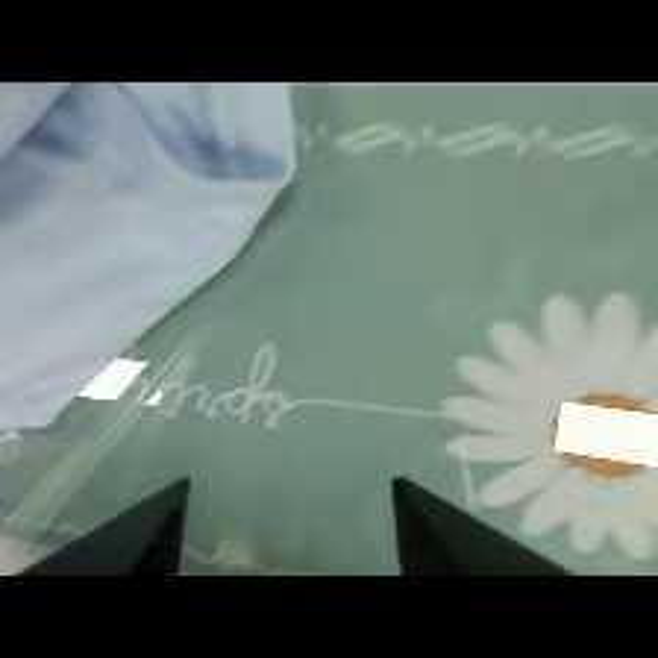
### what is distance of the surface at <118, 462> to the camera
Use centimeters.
The surface at <118, 462> lies at roughly 35.3cm from the camera.

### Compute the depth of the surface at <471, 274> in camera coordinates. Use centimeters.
Seen from the camera, the surface at <471, 274> lies at a depth of 25.3cm.

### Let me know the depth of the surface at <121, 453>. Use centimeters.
The distance from the camera to the surface at <121, 453> is 34.9cm.

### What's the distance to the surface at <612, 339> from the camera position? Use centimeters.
Looking through the camera, the surface at <612, 339> is about 25.0cm away.

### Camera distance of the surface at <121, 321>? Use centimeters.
The camera is separated from the surface at <121, 321> by 30.7cm.

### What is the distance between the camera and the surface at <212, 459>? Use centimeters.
Along the camera's viewing axis, the surface at <212, 459> is 33.3cm out.

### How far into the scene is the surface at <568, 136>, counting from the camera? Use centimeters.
The surface at <568, 136> sits 22.4cm from the camera.

